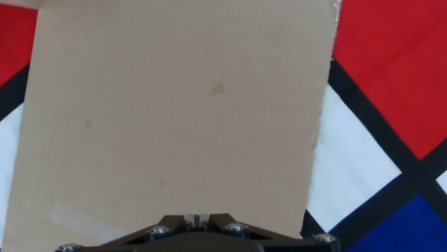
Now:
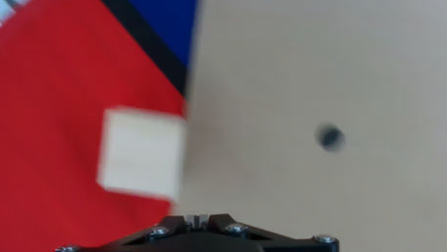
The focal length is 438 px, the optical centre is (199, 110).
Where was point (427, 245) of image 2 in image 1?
[279, 71]
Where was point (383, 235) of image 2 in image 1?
[236, 61]
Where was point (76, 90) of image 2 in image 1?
out of view
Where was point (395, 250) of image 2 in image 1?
[249, 75]
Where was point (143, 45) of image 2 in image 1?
out of view
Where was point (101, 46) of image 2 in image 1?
out of view
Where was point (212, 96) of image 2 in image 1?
out of view
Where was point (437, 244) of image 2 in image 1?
[289, 70]
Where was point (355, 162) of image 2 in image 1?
out of view
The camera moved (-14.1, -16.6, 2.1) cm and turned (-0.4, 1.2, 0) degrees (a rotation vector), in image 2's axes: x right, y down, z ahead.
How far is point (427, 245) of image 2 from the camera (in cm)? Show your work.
Same point in image 1: (279, 71)
Lens distortion: small
Without the rotation = (279, 71) rotated by (0.4, -1.2, 0) degrees = (270, 68)
Disparity in y = 68 − 245 = -177 px
Pixels from centre = 68 − 110 = -42 px
Depth = (focal length × move down − pixels from centre × move ahead) ÷ disparity = (438 × (-16.6) − (-42) × 2.1) ÷ (-177) = (-7270.8 − (-88.2)) ÷ (-177) = -7182.6 ÷ (-177) = 40.6 cm
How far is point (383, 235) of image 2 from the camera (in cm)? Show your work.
Same point in image 1: (236, 61)
Lens distortion: small
Without the rotation = (236, 61) rotated by (0.4, -1.2, 0) degrees = (227, 58)
Disparity in y = 58 − 235 = -177 px
Pixels from centre = 58 − 110 = -52 px
Depth = (focal length × move down − pixels from centre × move ahead) ÷ disparity = (438 × (-16.6) − (-52) × 2.1) ÷ (-177) = (-7270.8 − (-109.2)) ÷ (-177) = -7161.6 ÷ (-177) = 40.5 cm
